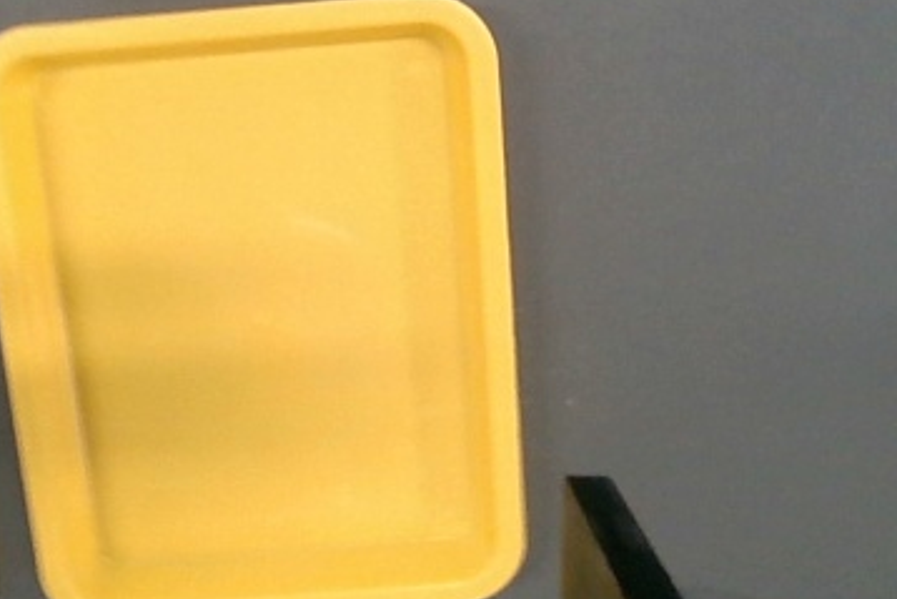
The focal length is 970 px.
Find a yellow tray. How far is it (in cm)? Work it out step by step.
Location: (251, 314)
Opposite edges: (0, 335), (512, 294)
Size in the image = √((512 - 0)² + (335 - 294)²) = 514 px
Real size ≈ 26.7 cm
Depth = focal length · real size / size in the image = 970 · 26.7 / 514 = 50.4 cm
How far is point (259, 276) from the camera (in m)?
0.527
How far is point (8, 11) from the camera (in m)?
0.505
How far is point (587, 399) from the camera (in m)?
0.542
